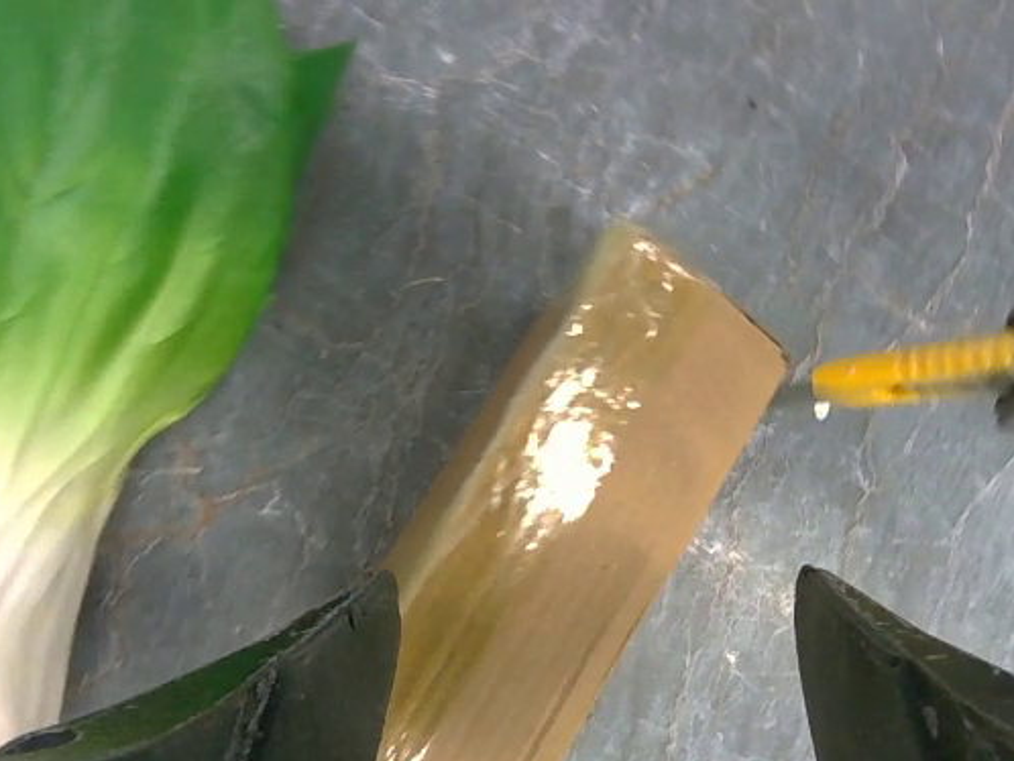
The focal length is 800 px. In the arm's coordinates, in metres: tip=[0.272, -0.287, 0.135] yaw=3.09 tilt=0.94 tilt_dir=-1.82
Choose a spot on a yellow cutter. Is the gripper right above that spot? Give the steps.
Yellow cutter: pixel (941, 367)
Where the gripper would land: (564, 585)
Offset right in the picture ~ 0.078 m
Offset up in the picture ~ 0.046 m
Picture right, in the arm's axes = (cos(yaw), sin(yaw)) = (cos(3.09), sin(3.09)) = (-0.999, 0.052)
Picture up, in the arm's axes = (-sin(yaw), cos(yaw)) = (-0.052, -0.999)
Move = offset right * picture right + offset up * picture up = 0.078 * (-0.999, 0.052) + 0.046 * (-0.052, -0.999) = (-0.080, -0.042) m
New position = tip + move = (0.272, -0.287) + (-0.080, -0.042) = (0.192, -0.329) m
Distance to move = sqrt((-0.080)**2 + (-0.042)**2) = 0.090 m
Lined up (within 0.02 m)? 0.090 >= 0.02, so no
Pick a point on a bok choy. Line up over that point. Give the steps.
Bok choy: pixel (86, 306)
Where the gripper would land: (564, 585)
Offset right in the picture ~ -0.104 m
Offset up in the picture ~ 0.064 m
Picture right, in the arm's axes = (cos(yaw), sin(yaw)) = (cos(3.09), sin(3.09)) = (-0.999, 0.052)
Picture up, in the arm's axes = (-sin(yaw), cos(yaw)) = (-0.052, -0.999)
Move = offset right * picture right + offset up * picture up = -0.104 * (-0.999, 0.052) + 0.064 * (-0.052, -0.999) = (0.101, -0.069) m
New position = tip + move = (0.272, -0.287) + (0.101, -0.069) = (0.373, -0.356) m
Distance to move = sqrt(0.101**2 + (-0.069)**2) = 0.122 m
Already lined up (within 0.02 m)? 0.122 >= 0.02, so no
